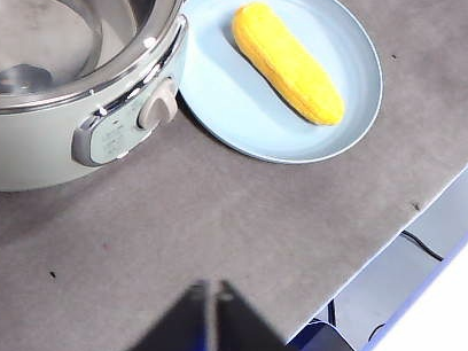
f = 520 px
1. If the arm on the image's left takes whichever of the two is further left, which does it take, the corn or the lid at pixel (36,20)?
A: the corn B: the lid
B
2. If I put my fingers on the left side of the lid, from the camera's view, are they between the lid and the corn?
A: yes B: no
B
